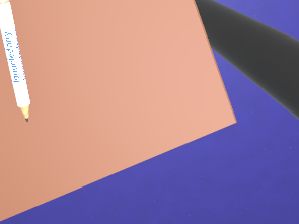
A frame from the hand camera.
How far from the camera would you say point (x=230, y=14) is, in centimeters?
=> 73.6 cm
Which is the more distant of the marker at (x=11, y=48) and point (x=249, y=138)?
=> Point (x=249, y=138)
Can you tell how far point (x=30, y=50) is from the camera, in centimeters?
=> 34.2 cm
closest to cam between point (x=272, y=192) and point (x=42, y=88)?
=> Point (x=42, y=88)
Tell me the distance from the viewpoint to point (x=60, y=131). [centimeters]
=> 39.3 cm
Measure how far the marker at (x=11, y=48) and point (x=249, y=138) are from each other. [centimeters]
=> 111.4 cm
